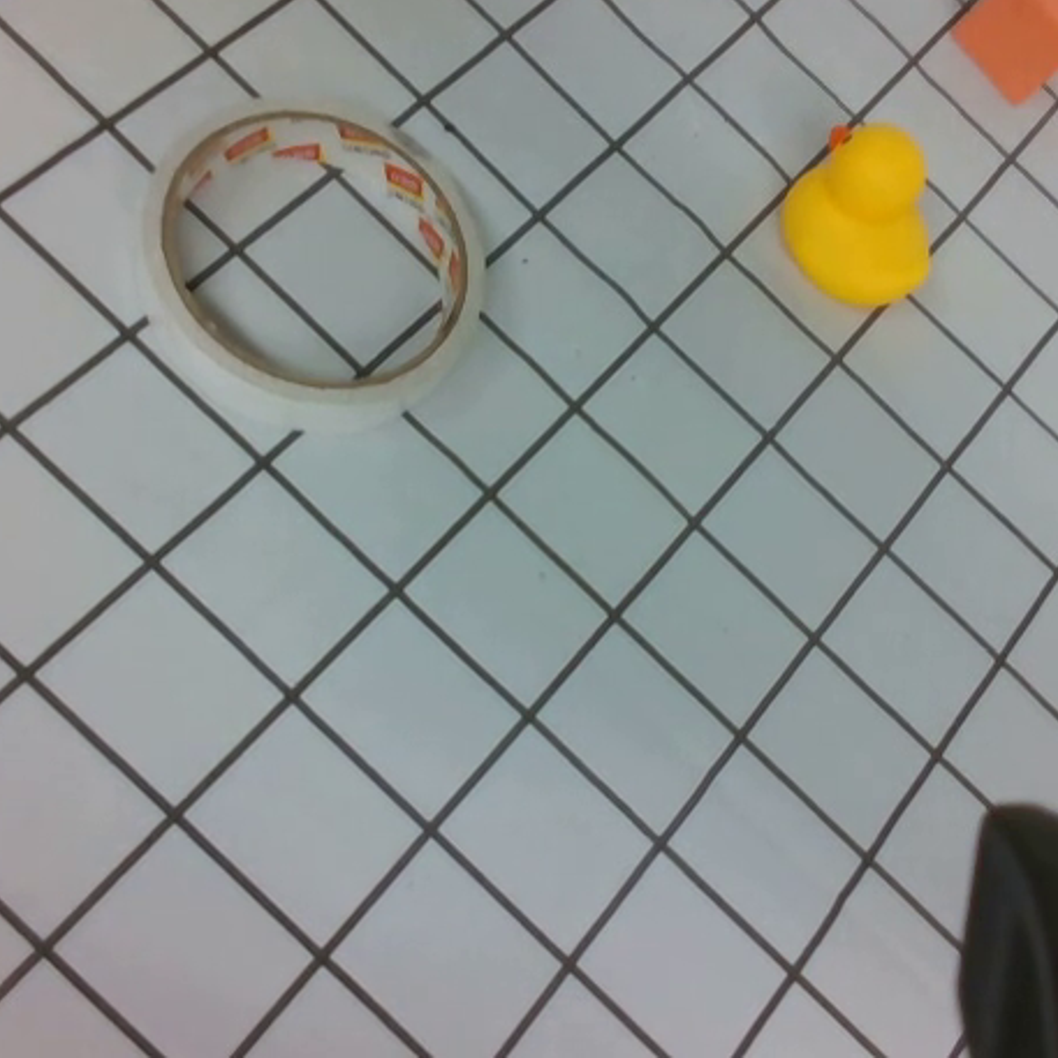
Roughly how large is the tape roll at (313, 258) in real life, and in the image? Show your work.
Actual size ~ 9.2 cm
Edges: (137, 266), (482, 266)
Size in pixels = 482 - 137 = 345 px
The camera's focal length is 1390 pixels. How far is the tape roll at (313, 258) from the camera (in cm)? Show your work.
Depth = focal length * actual size / size in pixels = 1390 * 9.2 / 345 = 37.1 cm
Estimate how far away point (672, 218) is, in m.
0.432
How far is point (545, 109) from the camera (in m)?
0.429
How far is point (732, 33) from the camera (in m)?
0.463
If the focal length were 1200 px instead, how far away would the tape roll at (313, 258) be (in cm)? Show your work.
Depth = focal length * actual size / size in pixels = 1200 * 9.2 / 345 = 32.0 cm
